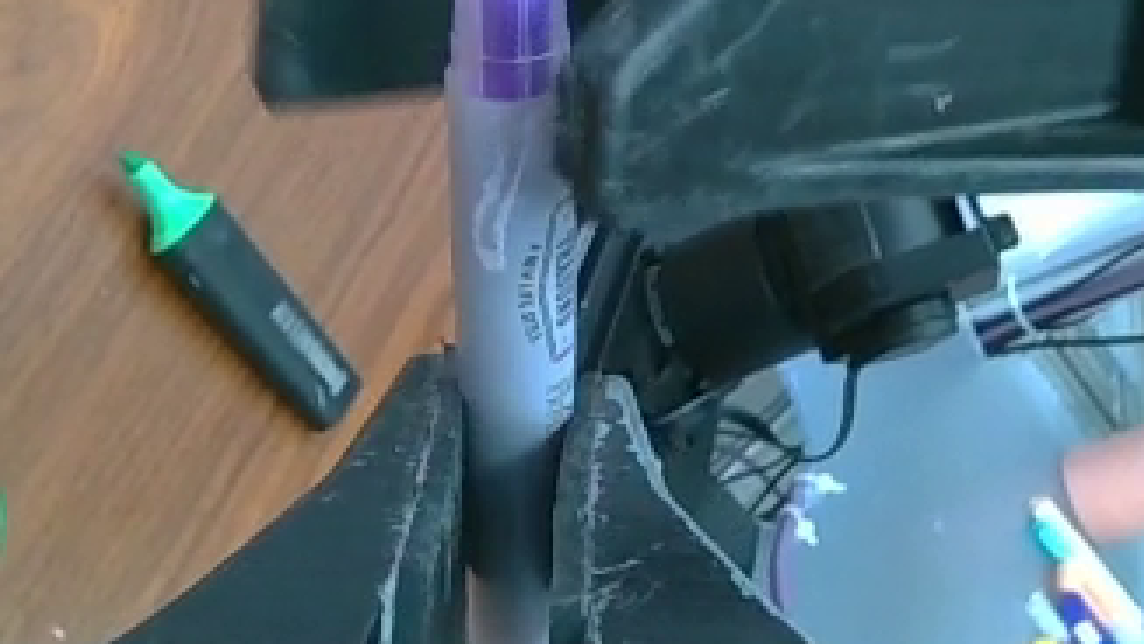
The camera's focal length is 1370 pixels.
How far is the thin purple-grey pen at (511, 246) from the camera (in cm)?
11.7
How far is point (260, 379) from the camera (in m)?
0.40
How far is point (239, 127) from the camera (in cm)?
43.5
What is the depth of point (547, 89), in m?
0.11
